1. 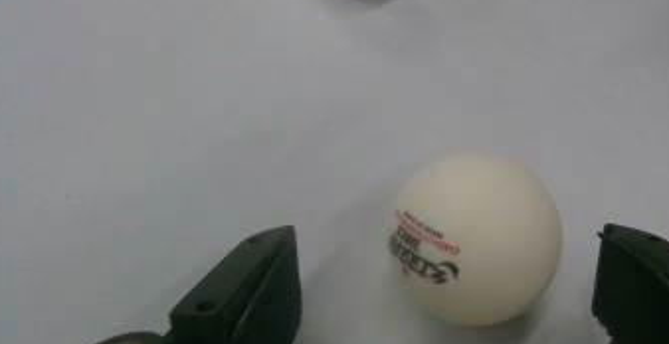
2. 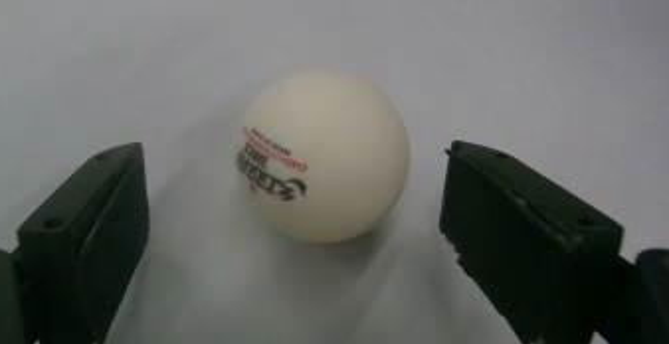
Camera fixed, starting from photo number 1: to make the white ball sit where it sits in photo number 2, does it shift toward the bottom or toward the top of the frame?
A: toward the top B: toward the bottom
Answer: A
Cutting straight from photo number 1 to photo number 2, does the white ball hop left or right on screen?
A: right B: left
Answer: B
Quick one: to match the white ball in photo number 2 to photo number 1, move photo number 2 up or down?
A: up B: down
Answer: B
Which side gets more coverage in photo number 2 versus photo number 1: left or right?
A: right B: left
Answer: A
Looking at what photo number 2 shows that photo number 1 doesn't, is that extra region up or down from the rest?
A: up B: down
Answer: B
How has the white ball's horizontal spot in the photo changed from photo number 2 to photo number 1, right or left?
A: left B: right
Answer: B
